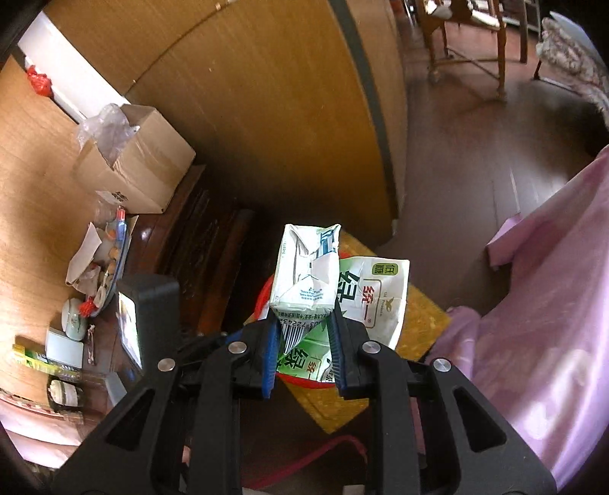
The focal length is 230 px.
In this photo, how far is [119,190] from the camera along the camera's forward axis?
1.357 feet

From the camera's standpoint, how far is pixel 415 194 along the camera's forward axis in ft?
2.414

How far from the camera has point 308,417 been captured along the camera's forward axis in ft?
1.809

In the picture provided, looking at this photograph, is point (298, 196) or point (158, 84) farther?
point (298, 196)

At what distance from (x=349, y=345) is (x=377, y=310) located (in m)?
0.052

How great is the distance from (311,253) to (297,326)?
1.45 inches

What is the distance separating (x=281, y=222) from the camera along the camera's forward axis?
0.840 metres

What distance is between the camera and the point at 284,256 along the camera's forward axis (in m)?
0.110

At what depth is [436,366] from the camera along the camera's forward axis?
62 mm

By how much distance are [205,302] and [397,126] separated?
686 mm

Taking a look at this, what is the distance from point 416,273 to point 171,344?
2.139 feet

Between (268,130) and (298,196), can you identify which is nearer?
(268,130)

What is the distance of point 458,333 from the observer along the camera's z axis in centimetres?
43.1

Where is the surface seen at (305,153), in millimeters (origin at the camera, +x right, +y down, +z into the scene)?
(0, -191, 470)

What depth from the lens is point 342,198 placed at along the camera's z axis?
588mm

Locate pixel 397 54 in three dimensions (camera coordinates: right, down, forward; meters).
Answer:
(0.346, -0.716, 0.616)

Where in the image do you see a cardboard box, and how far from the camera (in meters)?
(140,175), 0.397 meters

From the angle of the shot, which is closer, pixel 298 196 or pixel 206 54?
pixel 206 54

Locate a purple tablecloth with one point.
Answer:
[551, 304]
